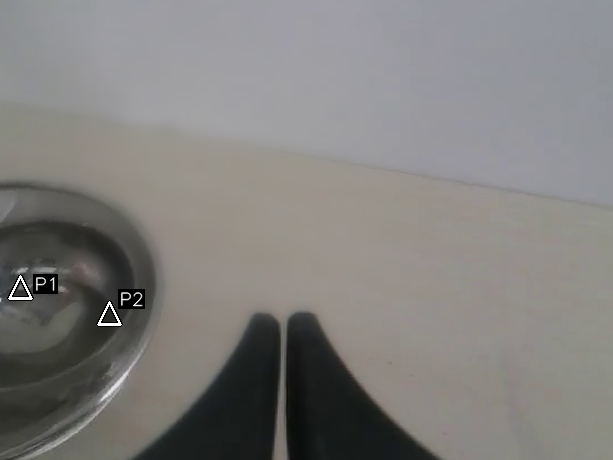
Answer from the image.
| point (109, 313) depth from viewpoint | 0.376 metres |
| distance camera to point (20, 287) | 0.381 metres |
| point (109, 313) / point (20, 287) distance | 0.066 metres |
